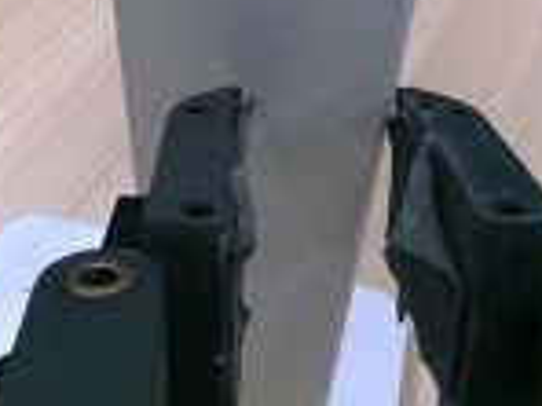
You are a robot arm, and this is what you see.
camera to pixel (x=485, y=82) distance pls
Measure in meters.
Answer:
Roughly 0.429 m.
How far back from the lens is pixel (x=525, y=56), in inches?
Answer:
Roughly 17.6 in.
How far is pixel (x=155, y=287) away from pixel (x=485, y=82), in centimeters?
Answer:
Roughly 38.7 cm.
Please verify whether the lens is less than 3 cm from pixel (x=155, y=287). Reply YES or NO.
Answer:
NO.
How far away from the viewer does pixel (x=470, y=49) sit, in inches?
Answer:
Roughly 17.7 in.
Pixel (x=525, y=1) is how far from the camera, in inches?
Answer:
Roughly 19.0 in.
